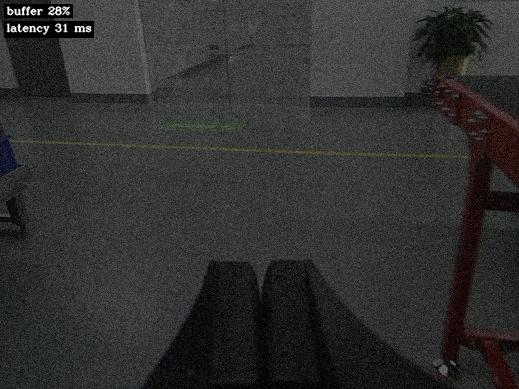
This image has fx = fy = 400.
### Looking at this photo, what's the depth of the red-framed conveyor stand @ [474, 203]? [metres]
1.03 metres

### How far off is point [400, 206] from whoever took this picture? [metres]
2.08 metres

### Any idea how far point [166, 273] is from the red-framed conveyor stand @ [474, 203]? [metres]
1.14 metres

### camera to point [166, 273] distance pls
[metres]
1.62 metres

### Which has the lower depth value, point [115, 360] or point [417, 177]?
point [115, 360]

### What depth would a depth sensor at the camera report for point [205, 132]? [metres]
3.40 metres

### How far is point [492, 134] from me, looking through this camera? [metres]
0.92 metres

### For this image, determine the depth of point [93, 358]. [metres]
1.25 metres

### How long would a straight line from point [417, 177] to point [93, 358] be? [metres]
1.95 metres

